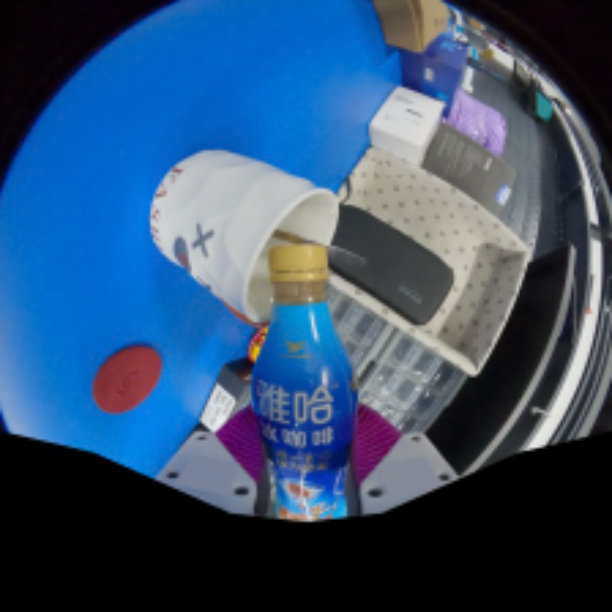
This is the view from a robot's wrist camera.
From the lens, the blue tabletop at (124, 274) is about 120 millimeters away.
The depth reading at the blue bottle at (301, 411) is 94 millimeters.
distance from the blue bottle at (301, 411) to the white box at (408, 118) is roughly 424 millimeters
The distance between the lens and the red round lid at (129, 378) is 159 millimeters.
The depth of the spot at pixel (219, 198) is 94 millimeters.
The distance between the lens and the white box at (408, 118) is 269 millimeters.
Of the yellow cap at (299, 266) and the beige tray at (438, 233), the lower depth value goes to the yellow cap.
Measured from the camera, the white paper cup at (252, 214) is 89 millimeters away.
